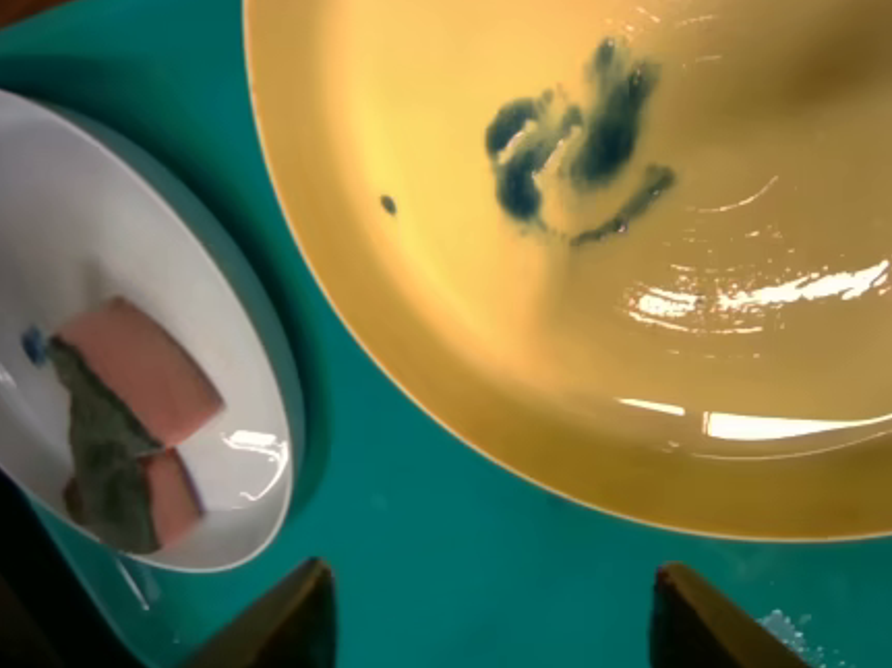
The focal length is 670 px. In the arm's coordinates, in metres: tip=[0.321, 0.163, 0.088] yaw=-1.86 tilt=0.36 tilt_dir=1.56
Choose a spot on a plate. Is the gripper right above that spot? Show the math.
Plate: pixel (25, 218)
Spot straight below the gripper: (618, 316)
Gap right in the image ≈ -0.210 m
Gap up in the image ≈ 0.000 m
Image right, in the arm's axes = (cos(yaw), sin(yaw)) = (cos(-1.86), sin(-1.86)) = (-0.285, -0.958)
Image up, in the arm's axes = (-sin(yaw), cos(yaw)) = (0.958, -0.285)
Move = gap right × image right + gap up × image up = -0.210 × (-0.285, -0.958) + 0.000 × (0.958, -0.285) = (0.060, 0.201) m
Target = tip + move = (0.321, 0.163) + (0.060, 0.201) = (0.381, 0.364) m
Distance to move = √(0.060² + 0.201²) = 0.210 m
Lined up (within 0.02 m)? 0.210 ≥ 0.02, so no
